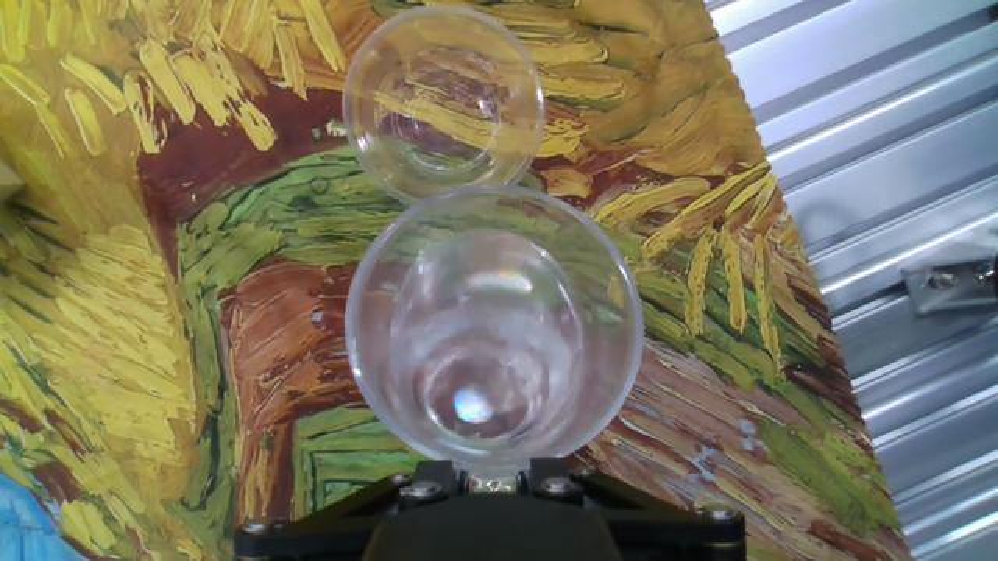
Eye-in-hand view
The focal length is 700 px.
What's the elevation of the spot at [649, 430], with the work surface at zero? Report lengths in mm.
0
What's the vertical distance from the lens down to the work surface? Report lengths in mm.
362
